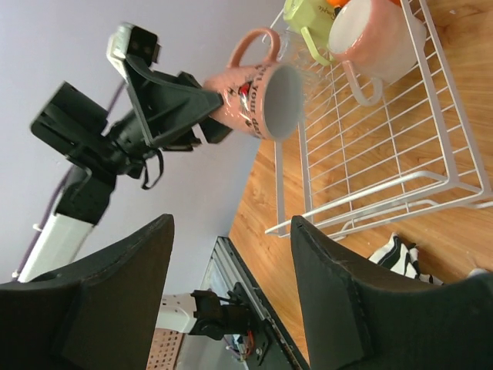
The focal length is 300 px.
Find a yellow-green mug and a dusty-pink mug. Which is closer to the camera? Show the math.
Yellow-green mug: pixel (310, 18), depth ≈ 46.8 cm
Dusty-pink mug: pixel (263, 92), depth ≈ 24.2 cm
Compare the depths: 24.2 < 46.8
Closer: dusty-pink mug
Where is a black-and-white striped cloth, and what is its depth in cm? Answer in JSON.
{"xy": [394, 256], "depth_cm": 39.1}
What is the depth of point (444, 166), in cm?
36.7
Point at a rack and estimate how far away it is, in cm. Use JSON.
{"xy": [399, 158], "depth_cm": 42.7}
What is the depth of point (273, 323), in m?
0.61
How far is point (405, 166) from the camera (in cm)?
41.5
